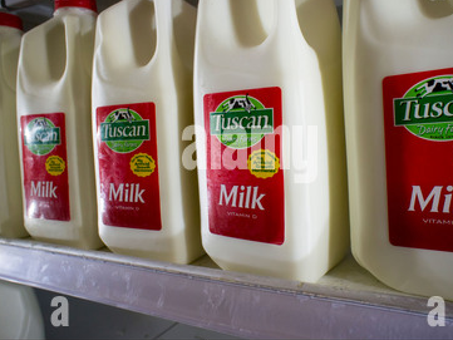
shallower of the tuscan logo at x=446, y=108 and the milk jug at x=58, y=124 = the tuscan logo
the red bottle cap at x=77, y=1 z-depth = 0.431m
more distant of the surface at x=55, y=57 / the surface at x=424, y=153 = the surface at x=55, y=57
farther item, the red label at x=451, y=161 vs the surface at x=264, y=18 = the surface at x=264, y=18
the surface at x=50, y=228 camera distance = 0.430m
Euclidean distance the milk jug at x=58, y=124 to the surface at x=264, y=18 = 0.210m
